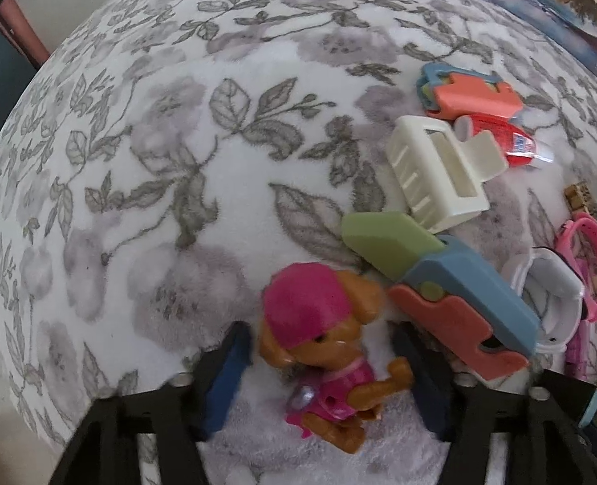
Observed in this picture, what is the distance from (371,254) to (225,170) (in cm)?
8.8

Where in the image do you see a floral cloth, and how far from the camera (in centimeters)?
(152, 182), 14.4 centimeters

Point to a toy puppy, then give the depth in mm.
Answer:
(317, 347), 85 mm

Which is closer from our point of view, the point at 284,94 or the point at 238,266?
the point at 238,266

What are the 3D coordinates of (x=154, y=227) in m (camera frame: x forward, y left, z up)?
(0.137, 0.081, 0.009)

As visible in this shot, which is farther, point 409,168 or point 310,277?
point 409,168

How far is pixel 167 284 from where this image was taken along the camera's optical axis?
129 millimetres

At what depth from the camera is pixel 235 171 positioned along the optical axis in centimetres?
14.0

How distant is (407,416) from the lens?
0.104 m

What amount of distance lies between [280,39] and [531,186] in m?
0.203

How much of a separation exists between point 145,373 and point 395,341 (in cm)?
13.0

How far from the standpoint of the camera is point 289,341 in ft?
0.284

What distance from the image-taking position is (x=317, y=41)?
0.161 metres

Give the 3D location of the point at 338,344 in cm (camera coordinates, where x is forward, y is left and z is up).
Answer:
(8.5, -1.3, -3.3)

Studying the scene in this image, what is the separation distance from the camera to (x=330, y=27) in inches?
6.55

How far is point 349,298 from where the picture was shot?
0.294 ft

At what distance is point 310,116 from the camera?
14.5 centimetres

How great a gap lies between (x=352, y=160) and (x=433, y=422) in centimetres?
12.4

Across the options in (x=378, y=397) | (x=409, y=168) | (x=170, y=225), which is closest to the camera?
(x=378, y=397)
